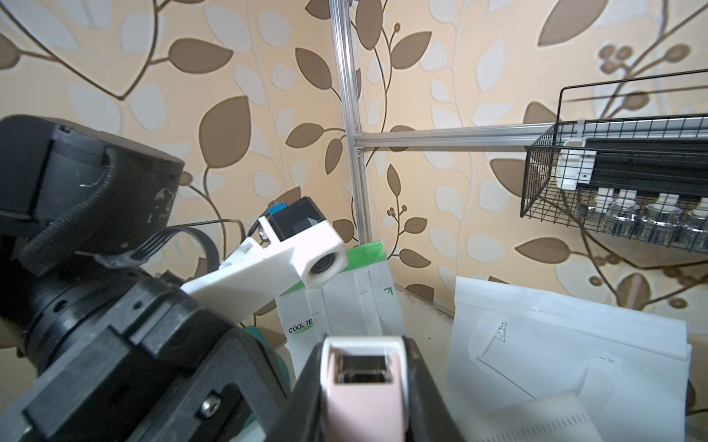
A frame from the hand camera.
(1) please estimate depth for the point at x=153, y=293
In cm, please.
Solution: 11.0 cm
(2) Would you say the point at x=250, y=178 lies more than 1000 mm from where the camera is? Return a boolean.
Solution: False
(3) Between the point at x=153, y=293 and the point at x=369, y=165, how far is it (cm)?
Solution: 64.6 cm
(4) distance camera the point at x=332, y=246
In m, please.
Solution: 0.162 m
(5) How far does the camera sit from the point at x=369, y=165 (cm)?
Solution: 72.2 cm
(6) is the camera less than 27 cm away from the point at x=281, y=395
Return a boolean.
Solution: True
